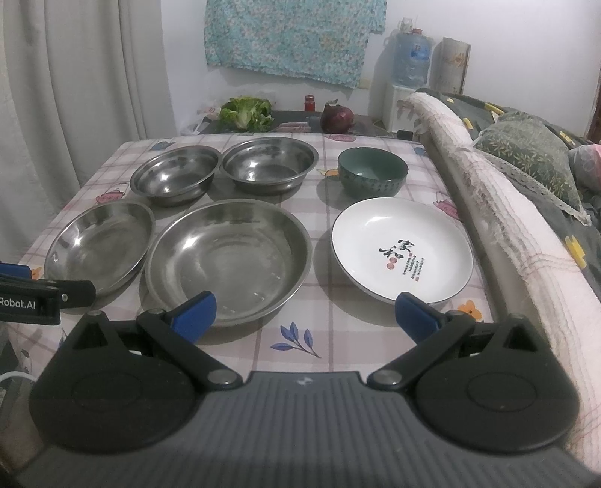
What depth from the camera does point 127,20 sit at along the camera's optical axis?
3.677ft

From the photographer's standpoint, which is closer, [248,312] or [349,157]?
[248,312]

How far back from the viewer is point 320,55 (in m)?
1.823

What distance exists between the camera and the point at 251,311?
28.8 centimetres

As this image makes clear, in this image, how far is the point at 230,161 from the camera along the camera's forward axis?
1.582ft

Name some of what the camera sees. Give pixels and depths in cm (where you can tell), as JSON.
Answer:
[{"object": "dark green bowl", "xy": [371, 171]}, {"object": "purple cabbage", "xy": [337, 118], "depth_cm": 73.2}, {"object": "checked cloth", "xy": [326, 333], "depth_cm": 27.1}, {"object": "white ceramic plate", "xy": [402, 249], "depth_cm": 35.2}]

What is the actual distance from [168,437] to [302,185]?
455 millimetres

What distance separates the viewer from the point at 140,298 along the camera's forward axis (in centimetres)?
29.1

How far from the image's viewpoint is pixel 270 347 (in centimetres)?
25.8

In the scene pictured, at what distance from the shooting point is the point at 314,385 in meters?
0.053

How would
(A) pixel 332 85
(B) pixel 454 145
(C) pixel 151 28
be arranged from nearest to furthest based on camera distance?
(B) pixel 454 145 → (C) pixel 151 28 → (A) pixel 332 85

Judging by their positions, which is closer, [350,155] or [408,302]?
[408,302]

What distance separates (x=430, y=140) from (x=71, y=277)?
0.844 m

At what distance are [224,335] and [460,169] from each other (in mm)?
497

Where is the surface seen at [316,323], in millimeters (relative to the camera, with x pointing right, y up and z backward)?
(12, -99, -281)

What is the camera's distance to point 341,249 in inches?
12.97

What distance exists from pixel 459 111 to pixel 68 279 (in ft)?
3.185

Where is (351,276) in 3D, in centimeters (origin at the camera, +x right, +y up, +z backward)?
(4.7, -5.0, -28.7)
